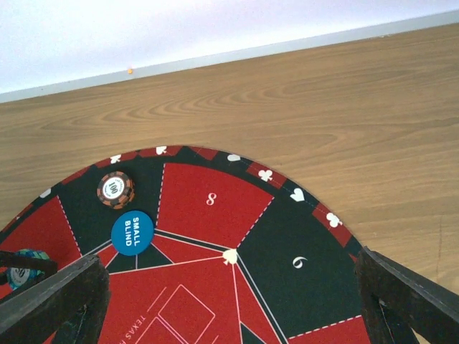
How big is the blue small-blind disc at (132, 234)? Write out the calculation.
True span: about 4.8 cm
Edge pixels: (132, 211), (132, 255)
Span in pixels = 255 - 211 = 44 px
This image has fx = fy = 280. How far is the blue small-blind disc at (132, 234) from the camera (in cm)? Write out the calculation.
Depth = focal length * true span / span in pixels = 280 * 4.8 / 44 = 30.5 cm
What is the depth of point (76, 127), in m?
0.381
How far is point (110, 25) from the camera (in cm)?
35.2
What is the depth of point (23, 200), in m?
0.349
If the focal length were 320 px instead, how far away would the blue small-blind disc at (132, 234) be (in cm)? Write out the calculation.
Depth = focal length * true span / span in pixels = 320 * 4.8 / 44 = 34.9 cm
